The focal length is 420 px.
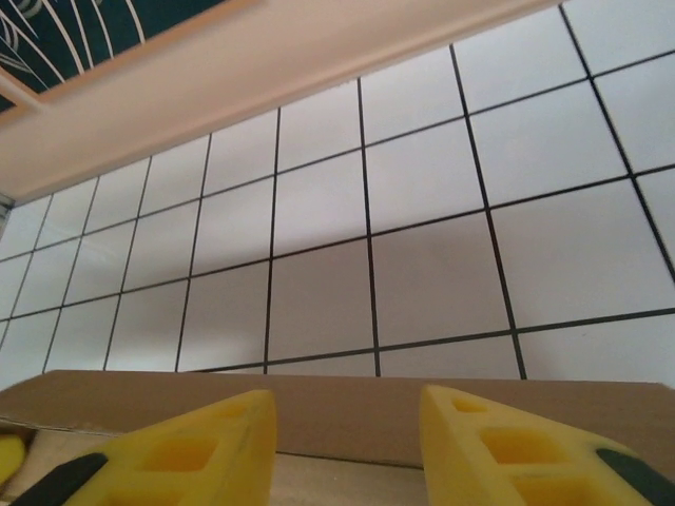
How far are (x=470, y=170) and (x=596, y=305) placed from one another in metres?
0.143

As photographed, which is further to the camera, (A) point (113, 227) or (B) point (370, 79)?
(A) point (113, 227)

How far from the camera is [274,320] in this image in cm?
36.9

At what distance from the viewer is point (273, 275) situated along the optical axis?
391 millimetres

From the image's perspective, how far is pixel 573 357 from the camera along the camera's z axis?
26.4 centimetres

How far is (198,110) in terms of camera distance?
533 mm

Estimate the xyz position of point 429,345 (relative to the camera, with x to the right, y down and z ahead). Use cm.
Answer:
(6.8, 6.4, 30.4)

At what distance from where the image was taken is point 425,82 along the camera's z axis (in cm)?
41.1

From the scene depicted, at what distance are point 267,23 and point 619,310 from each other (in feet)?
1.354

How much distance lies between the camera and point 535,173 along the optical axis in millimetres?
325

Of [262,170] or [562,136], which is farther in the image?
[262,170]

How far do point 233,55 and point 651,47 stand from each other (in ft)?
1.295

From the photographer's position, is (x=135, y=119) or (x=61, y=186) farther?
(x=61, y=186)

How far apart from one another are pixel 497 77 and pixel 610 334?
0.244 meters

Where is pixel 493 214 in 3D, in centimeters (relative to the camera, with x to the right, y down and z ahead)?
(12.2, -3.4, 32.6)

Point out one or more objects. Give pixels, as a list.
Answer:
- box wall (348, 417)

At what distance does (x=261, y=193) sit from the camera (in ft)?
1.451

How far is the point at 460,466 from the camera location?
6.5 centimetres
